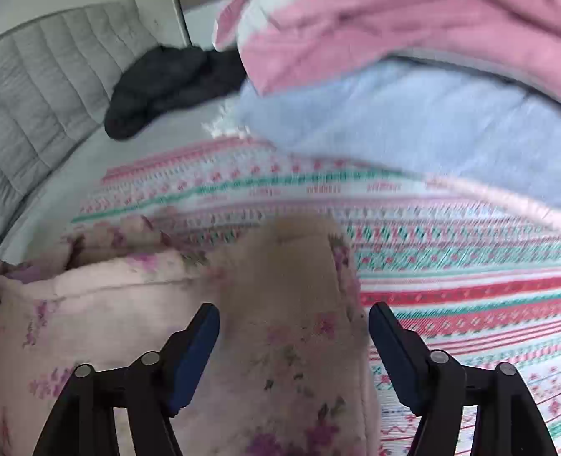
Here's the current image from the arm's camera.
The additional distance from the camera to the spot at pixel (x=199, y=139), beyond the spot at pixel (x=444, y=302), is 284 mm.
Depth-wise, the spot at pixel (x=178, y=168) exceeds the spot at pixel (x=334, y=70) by 186 mm.
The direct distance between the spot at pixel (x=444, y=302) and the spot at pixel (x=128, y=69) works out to 1025 mm.
